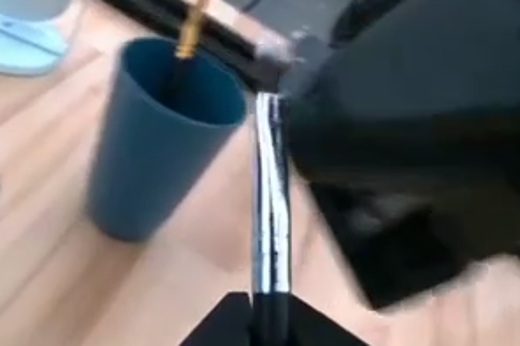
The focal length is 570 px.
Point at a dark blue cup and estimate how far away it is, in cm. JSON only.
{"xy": [155, 136], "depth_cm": 32.3}
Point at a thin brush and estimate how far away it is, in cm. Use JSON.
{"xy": [264, 204], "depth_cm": 9.6}
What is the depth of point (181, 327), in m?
0.37
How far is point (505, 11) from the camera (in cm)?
10.0
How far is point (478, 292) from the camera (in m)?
0.56
